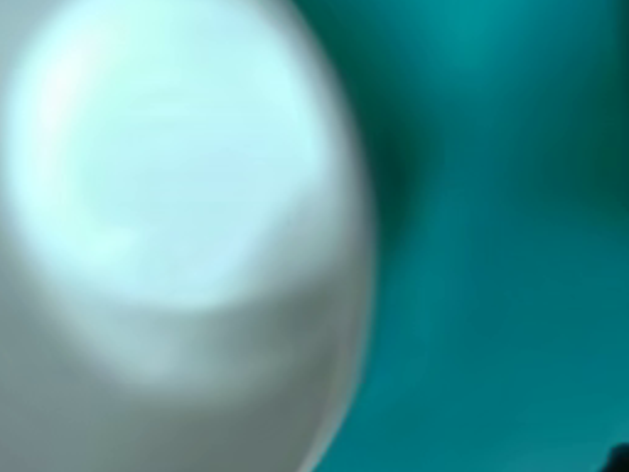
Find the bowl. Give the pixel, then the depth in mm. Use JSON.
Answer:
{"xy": [92, 197], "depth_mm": 166}

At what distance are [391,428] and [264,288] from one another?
3.8cm

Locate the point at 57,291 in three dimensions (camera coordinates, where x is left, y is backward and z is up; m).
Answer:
(0.054, -0.167, -0.012)

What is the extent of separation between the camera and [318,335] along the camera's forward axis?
15.5cm

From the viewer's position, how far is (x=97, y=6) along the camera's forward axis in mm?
153

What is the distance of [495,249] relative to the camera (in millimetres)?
145

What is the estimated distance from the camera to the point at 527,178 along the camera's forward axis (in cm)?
14.0

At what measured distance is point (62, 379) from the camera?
0.526 feet

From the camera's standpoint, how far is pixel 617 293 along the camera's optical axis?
138mm

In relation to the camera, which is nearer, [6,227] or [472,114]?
[472,114]

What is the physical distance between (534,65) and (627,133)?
0.062 ft

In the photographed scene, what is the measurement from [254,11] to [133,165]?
0.134 feet

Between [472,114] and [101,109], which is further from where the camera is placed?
[101,109]

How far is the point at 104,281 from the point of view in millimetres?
168

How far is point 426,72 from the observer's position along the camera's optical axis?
0.469 ft

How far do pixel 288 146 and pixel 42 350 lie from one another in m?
0.066

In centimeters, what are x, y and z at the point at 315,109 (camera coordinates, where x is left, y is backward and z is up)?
(0.0, -14.7, 2.4)
